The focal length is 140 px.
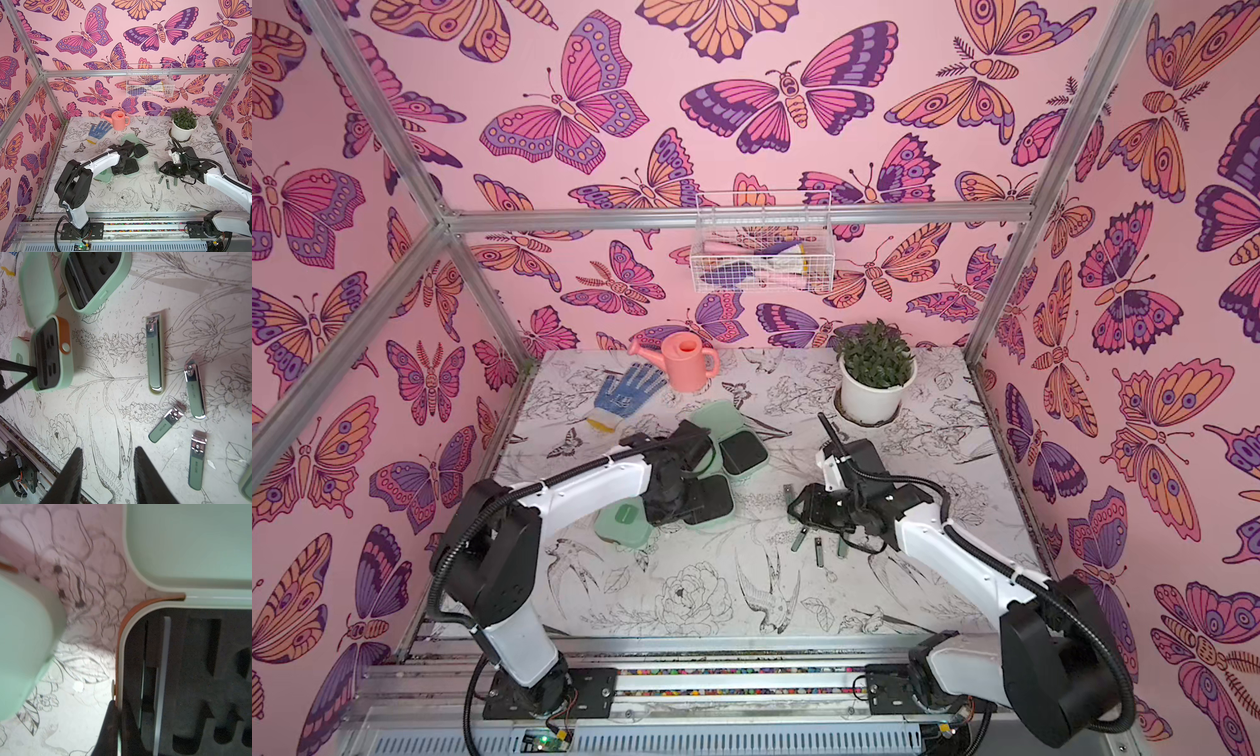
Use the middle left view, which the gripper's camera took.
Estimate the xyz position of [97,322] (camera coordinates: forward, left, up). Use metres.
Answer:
(0.217, 0.045, 0.082)

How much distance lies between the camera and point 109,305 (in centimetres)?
20.3

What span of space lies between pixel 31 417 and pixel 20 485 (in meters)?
0.21

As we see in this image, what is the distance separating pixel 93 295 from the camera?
0.20m

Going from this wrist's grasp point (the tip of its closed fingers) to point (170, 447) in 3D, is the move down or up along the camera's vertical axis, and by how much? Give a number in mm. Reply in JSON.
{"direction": "down", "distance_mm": 27}

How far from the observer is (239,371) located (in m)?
0.14

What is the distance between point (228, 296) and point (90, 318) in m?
0.17

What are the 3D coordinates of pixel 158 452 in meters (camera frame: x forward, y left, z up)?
(0.185, -0.040, -0.087)

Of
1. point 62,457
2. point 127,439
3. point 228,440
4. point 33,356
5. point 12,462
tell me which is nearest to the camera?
point 228,440

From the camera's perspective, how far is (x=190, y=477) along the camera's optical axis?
6.43 inches

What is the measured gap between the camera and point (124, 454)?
212 millimetres

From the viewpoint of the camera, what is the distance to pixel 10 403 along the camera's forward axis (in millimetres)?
432

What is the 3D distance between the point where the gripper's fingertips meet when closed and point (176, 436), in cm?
10.5

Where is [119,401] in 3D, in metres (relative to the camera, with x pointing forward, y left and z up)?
(0.208, 0.011, -0.032)

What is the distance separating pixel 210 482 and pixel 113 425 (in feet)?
0.41

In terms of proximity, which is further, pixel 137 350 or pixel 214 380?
pixel 137 350

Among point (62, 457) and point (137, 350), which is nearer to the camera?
point (137, 350)

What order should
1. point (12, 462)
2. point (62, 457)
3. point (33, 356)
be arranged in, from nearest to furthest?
point (33, 356) < point (62, 457) < point (12, 462)

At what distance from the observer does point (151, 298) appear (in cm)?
17.3

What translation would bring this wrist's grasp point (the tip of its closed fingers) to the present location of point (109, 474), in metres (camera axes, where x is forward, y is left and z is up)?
(0.135, 0.016, -0.096)

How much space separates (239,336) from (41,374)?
0.865 feet

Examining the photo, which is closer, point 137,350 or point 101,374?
point 137,350

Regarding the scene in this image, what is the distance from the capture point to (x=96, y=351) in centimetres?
22.3

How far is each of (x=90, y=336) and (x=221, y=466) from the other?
0.22 meters

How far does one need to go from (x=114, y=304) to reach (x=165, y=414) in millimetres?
154

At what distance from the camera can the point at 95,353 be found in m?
0.22

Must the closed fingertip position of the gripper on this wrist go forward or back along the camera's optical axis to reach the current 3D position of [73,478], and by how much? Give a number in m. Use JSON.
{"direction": "back", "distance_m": 0.026}
